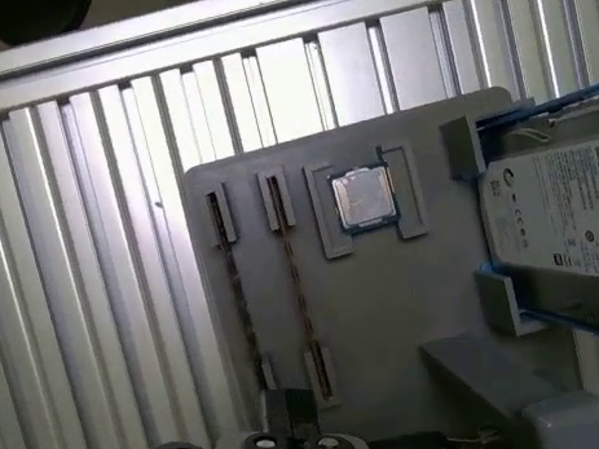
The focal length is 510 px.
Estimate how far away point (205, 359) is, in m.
0.330
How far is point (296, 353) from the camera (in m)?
0.321
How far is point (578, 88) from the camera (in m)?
0.314
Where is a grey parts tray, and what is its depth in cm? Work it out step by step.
Location: (390, 289)
Opposite edges: (220, 324), (487, 255)
Span in the image = √((487 − 220)² + (324 − 255)²) = 276 px
True span ≈ 17.1 cm
Depth = focal length × true span / span in the image = 510 × 17.1 / 276 = 31.6 cm
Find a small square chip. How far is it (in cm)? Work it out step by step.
Location: (364, 193)
Opposite edges: (357, 168), (372, 228)
Span in the image = √((372 − 357)² + (228 − 168)²) = 62 px
True span ≈ 3.7 cm
Depth = focal length × true span / span in the image = 510 × 3.7 / 62 = 30.4 cm
